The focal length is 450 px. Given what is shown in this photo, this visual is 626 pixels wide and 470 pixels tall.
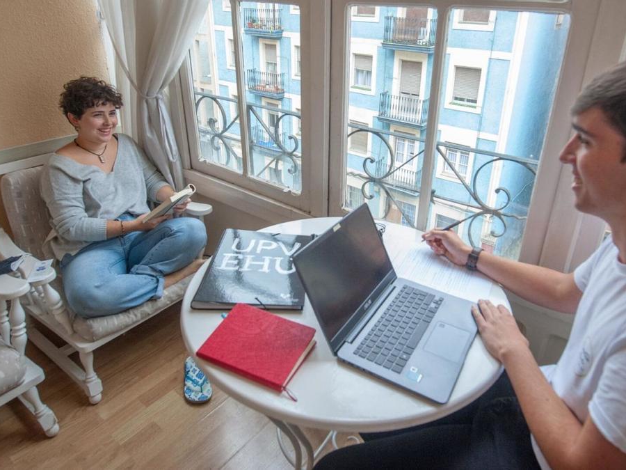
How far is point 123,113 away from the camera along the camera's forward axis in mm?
2176

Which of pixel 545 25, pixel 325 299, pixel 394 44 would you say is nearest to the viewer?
pixel 325 299

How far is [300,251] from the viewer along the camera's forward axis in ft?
2.99

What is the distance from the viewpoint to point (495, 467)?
2.83ft

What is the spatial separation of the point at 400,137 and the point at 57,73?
144 centimetres

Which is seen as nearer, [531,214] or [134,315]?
[531,214]

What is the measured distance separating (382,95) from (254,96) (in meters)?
0.63

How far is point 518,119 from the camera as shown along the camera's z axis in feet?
4.34

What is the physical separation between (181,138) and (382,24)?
121 cm

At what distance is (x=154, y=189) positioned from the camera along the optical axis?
6.77 feet

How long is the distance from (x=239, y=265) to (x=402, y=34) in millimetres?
913

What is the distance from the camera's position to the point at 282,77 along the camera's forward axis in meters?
1.85

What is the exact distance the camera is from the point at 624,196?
699mm

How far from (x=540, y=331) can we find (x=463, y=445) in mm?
658

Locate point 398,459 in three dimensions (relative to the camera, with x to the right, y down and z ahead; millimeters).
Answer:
(180, 468, 930)

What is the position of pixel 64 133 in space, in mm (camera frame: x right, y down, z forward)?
(-1070, -439, 2023)

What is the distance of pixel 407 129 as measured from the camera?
1.57 meters

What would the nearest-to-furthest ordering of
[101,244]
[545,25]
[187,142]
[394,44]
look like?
1. [545,25]
2. [394,44]
3. [101,244]
4. [187,142]

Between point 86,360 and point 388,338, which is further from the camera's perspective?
point 86,360

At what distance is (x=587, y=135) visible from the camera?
2.40 ft

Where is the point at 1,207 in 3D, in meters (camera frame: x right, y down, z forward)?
(-1.28, -0.11, 1.94)

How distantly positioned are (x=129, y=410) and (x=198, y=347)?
0.96 metres

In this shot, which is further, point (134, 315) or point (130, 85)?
point (130, 85)
